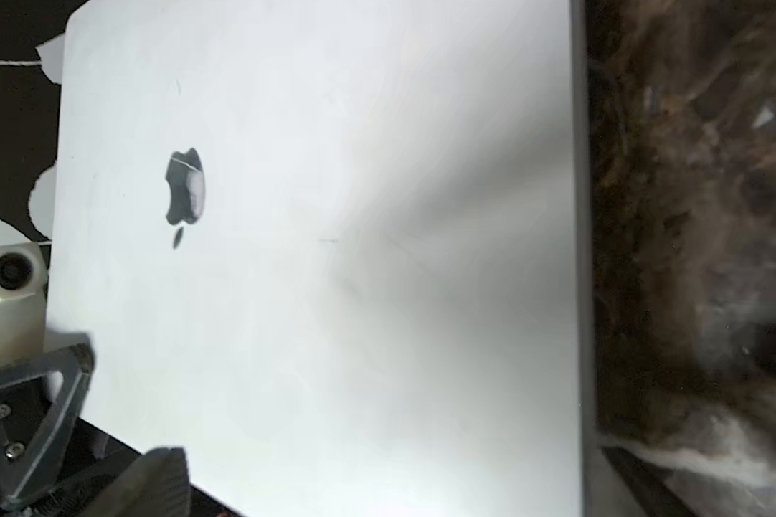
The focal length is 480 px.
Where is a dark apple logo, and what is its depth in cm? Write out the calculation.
Position in the image: (183, 168)
Edge pixels: (184, 153), (186, 223)
Span in pixels = sqrt((186 - 184)^2 + (223 - 153)^2) = 70 px
True span: about 2.8 cm
Depth = focal length * true span / span in pixels = 480 * 2.8 / 70 = 19.2 cm
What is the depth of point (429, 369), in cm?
12.0
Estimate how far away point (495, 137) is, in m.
0.113
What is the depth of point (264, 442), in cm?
15.9
